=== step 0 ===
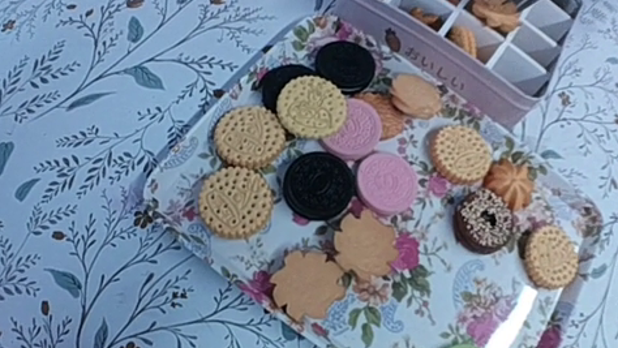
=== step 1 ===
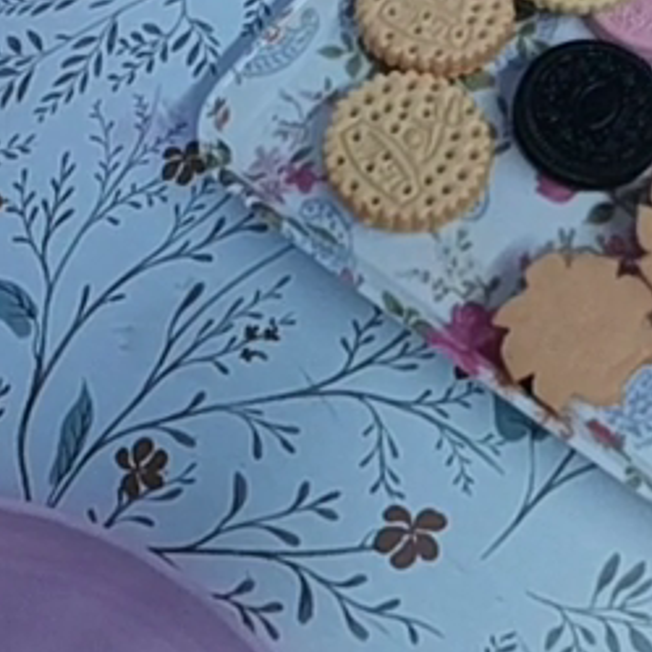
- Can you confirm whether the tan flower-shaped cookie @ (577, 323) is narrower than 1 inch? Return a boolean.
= False
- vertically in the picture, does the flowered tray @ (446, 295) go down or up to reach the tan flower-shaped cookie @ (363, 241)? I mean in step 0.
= up
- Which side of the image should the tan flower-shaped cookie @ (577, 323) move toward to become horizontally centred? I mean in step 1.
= left
